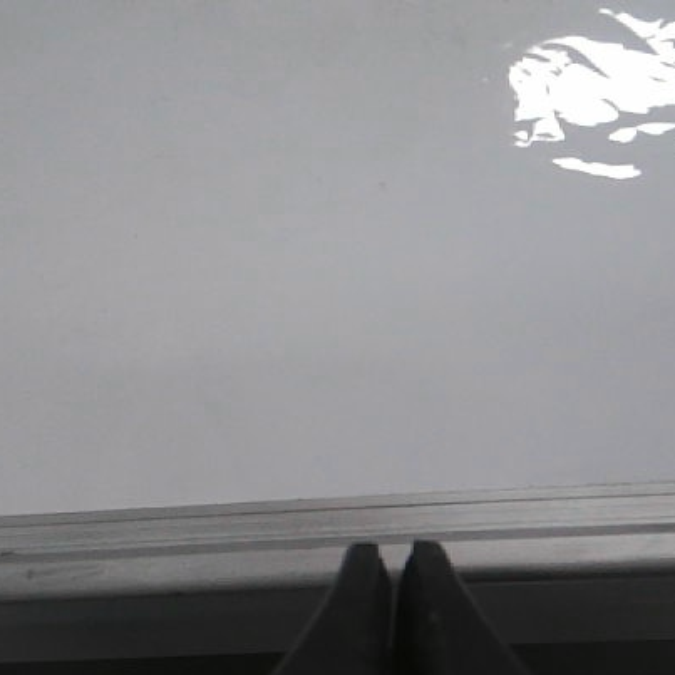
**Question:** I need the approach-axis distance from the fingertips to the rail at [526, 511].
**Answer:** Roughly 2.9 in.

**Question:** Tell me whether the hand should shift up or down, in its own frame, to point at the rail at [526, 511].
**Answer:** The gripper should go down.

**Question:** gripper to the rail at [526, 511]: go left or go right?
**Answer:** Confirmed: right.

